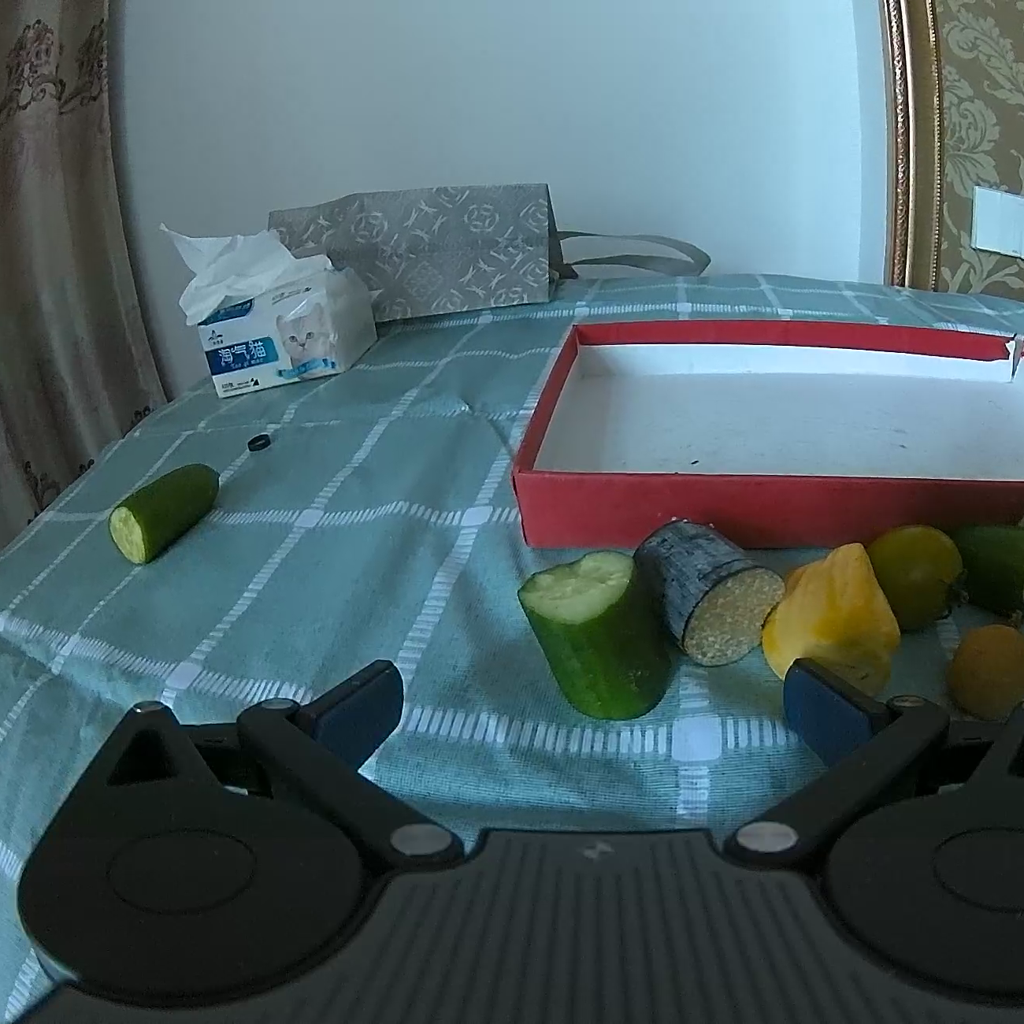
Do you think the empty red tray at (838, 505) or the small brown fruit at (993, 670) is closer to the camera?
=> the small brown fruit
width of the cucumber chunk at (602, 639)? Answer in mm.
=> 32 mm
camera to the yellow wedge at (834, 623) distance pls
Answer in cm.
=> 15 cm
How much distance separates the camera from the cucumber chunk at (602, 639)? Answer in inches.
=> 6 in
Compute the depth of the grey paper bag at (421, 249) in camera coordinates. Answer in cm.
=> 50 cm
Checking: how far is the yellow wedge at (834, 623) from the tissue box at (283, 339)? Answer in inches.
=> 17 in
